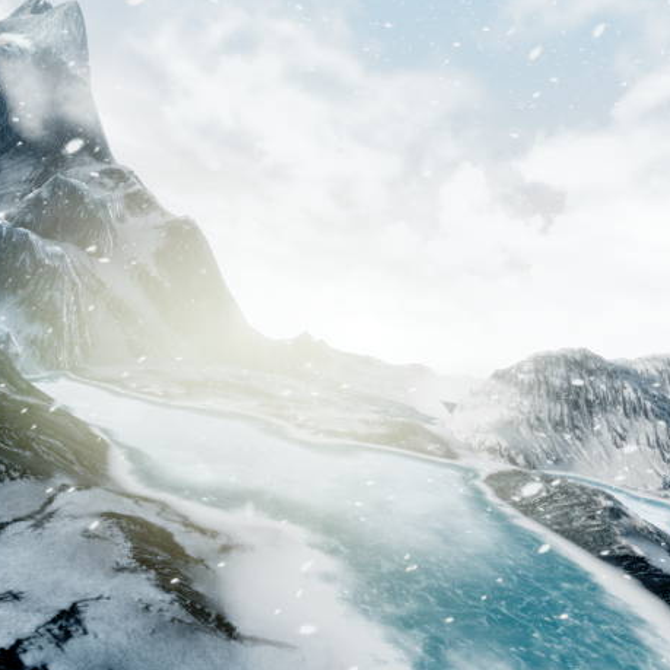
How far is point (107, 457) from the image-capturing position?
9.11 meters

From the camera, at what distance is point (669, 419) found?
21.4 m

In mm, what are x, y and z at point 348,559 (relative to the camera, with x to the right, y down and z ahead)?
(186, 3491, 7374)

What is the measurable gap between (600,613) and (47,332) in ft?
66.2

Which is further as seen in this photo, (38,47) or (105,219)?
(38,47)

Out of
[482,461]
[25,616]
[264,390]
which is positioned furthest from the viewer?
[264,390]

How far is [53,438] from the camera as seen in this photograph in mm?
8054

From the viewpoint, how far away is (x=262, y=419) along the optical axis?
17.0 m

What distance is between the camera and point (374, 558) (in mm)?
7717

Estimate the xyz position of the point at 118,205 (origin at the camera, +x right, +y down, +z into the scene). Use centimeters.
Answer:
(-1671, -1001, 3493)

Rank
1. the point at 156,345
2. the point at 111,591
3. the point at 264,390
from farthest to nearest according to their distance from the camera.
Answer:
the point at 156,345
the point at 264,390
the point at 111,591

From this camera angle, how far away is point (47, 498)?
21.0ft

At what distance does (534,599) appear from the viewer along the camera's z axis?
297 inches

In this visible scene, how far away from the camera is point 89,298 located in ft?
81.0

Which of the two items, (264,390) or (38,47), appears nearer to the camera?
(264,390)

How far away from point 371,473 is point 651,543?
6.30m

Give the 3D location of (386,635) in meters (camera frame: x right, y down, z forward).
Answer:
(0.58, 3.51, 5.59)

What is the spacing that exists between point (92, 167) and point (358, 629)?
1631 inches

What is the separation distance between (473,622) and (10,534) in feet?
19.4

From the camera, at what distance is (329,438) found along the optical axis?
15.6 m

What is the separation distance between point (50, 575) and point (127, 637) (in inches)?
45.4

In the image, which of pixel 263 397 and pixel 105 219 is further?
pixel 105 219

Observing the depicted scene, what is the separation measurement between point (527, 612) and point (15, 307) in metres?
20.7
